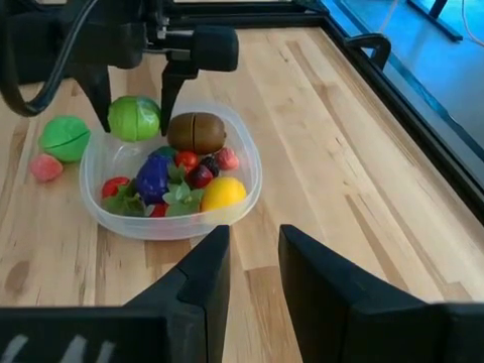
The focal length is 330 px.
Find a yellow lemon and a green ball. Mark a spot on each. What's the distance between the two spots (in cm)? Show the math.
Yellow lemon: at (225, 192), depth ≈ 30.2 cm
Green ball: at (133, 114), depth ≈ 30.0 cm
Difference across the image ≈ 11.0 cm
Depth difference = 30.2 - 30.0 = 0.2 cm
Total distance = √(difference across the image² + depth difference²) = √(11.0² + 0.2²) = 11.0 cm
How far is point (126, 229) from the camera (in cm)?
27.7
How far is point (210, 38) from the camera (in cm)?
28.0
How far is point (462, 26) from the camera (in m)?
3.055
